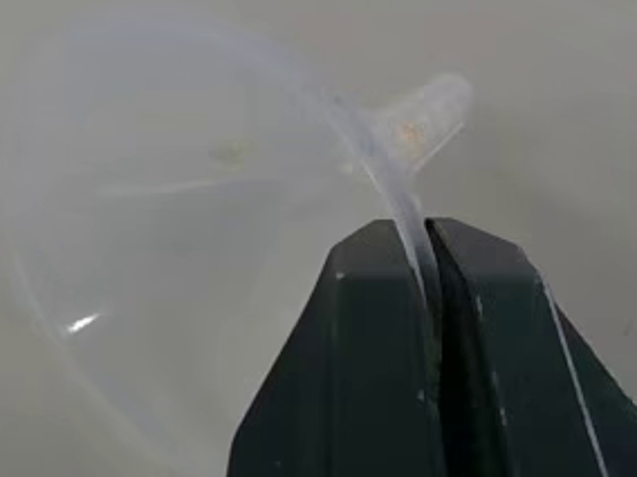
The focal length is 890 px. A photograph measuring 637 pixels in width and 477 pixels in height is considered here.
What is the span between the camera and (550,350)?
0.225 feet

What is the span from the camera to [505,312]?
0.072 metres

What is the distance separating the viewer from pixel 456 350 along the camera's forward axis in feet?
0.240

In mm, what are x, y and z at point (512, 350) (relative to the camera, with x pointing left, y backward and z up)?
(-15, -68, -9)

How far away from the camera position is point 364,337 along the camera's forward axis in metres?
0.069

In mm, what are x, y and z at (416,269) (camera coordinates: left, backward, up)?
(-9, -78, -3)

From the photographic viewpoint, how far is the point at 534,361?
0.068 metres

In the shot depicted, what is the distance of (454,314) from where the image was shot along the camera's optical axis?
75 mm

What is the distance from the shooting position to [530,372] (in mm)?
67

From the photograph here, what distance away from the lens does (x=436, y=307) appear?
3.05 inches

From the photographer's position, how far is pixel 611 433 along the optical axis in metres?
0.064
